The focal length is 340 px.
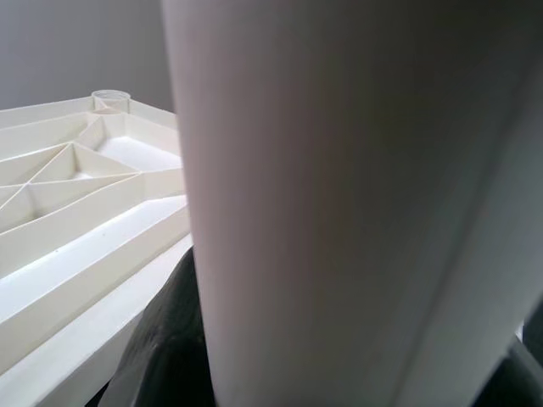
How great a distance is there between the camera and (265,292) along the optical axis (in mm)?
61

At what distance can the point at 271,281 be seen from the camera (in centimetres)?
6.0

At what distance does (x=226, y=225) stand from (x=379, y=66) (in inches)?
1.40

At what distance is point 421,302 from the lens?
59 mm

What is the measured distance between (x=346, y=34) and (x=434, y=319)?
1.97 inches

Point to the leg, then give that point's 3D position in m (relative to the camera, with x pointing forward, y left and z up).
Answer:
[340,186], at (0.051, -0.010, 0.002)

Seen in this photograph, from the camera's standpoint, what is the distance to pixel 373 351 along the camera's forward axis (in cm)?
6.3

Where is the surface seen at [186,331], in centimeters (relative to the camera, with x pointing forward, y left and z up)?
(6.3, 1.6, -2.4)

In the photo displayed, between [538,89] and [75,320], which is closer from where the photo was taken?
[538,89]

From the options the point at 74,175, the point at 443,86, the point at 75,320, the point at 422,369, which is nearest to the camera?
the point at 443,86

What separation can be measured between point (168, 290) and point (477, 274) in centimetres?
5.7

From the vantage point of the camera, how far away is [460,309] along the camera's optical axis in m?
0.061

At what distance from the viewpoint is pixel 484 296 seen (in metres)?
0.060

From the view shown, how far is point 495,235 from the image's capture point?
0.055m

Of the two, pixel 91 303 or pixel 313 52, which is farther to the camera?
pixel 91 303

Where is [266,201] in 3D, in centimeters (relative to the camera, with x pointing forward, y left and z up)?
(5.6, 0.1, -0.1)

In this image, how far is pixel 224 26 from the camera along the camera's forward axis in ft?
0.157

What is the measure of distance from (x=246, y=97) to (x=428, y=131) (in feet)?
0.088
